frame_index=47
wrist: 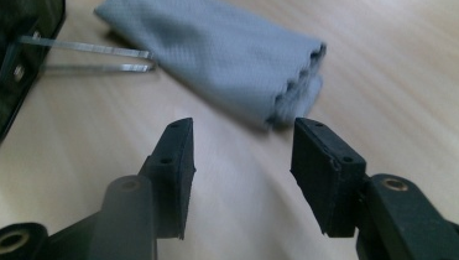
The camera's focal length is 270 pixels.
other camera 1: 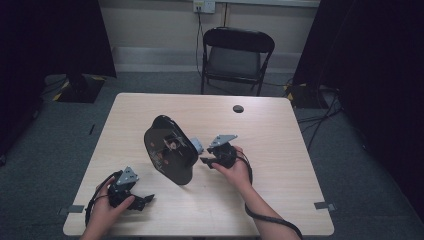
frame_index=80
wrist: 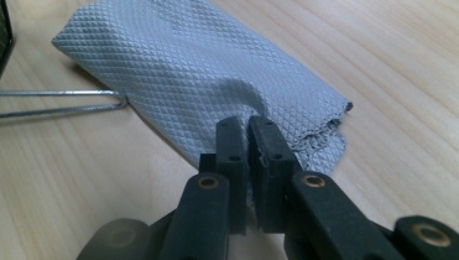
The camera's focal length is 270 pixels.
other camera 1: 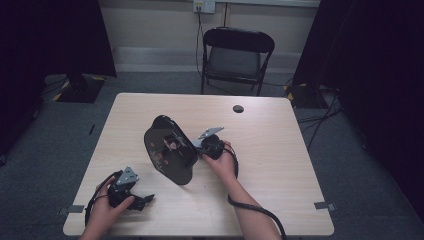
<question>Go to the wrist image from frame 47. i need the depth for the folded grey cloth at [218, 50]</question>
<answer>about 16.8 centimetres</answer>
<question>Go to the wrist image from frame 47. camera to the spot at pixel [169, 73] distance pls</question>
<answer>about 16.5 centimetres</answer>
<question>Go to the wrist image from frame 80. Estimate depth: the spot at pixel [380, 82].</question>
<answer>about 13.7 centimetres</answer>
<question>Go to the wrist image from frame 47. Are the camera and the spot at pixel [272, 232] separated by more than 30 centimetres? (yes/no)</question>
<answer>no</answer>
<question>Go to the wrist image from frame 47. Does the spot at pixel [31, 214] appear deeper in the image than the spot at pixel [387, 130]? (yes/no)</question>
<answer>no</answer>
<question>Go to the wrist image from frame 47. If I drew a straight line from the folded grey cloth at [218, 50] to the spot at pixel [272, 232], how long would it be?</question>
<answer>about 10.9 centimetres</answer>
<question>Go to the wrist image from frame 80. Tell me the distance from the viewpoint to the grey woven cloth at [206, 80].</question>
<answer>about 10.3 centimetres</answer>
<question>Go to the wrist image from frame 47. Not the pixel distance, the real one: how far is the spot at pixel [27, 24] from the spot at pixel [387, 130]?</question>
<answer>about 20.1 centimetres</answer>
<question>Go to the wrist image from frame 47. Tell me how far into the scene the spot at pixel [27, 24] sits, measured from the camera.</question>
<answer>about 13.6 centimetres</answer>
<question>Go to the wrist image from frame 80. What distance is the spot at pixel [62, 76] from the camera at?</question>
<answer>about 14.3 centimetres</answer>
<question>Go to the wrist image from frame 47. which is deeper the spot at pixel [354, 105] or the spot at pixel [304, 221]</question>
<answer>the spot at pixel [354, 105]</answer>
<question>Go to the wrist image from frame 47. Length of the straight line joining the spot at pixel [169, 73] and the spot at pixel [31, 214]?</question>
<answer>about 10.2 centimetres</answer>
